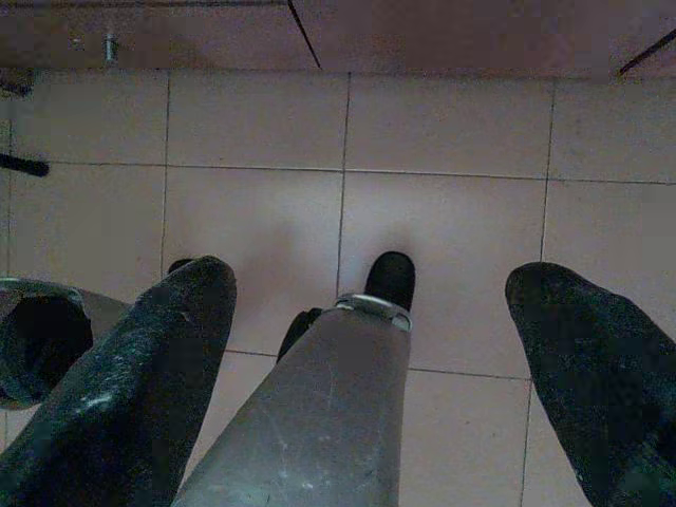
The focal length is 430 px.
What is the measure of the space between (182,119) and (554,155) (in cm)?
56.1

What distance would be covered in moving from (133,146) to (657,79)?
76.9cm

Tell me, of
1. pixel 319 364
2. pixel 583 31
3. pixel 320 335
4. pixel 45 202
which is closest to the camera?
pixel 319 364

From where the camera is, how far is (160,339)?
6.7 cm

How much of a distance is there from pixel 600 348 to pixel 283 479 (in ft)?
0.309

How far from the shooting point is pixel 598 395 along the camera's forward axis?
0.068 metres

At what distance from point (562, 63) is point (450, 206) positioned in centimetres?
22.7

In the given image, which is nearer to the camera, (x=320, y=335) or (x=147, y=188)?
(x=320, y=335)

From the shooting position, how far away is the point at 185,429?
7.2 centimetres

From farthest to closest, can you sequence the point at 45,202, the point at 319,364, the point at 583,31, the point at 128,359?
the point at 45,202, the point at 583,31, the point at 319,364, the point at 128,359

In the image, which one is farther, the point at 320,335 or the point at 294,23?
the point at 294,23

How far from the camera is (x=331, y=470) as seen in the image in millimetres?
129

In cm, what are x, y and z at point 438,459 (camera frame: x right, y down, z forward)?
(15.8, 32.7, 65.5)

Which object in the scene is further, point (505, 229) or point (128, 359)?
point (505, 229)

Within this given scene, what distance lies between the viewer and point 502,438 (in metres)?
0.643

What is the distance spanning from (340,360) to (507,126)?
0.538 m

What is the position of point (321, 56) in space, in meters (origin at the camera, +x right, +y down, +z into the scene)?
(-0.019, -0.248, 0.553)

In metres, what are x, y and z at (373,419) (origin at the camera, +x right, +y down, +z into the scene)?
(0.013, 0.063, 0.156)

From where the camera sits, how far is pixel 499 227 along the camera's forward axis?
62.7 centimetres

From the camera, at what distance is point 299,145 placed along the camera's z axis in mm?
651

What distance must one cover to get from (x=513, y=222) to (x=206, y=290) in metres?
0.612

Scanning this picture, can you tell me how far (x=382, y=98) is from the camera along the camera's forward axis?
2.074ft

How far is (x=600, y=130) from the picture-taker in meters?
0.600
